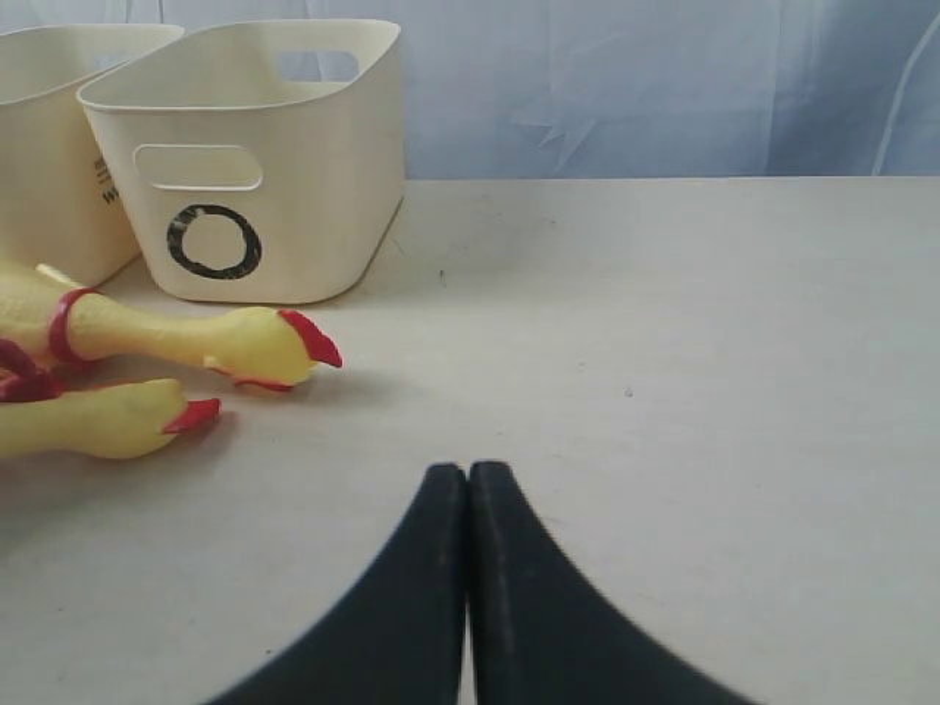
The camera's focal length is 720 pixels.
### Left or right: which way must the jaws travel to line up with the rubber chicken seen at (63, 323)?
Left, I think.

### How far does the hand have to reach forward to get level with the rubber chicken seen at (63, 323)? [centimetres]
28.8 cm forward.

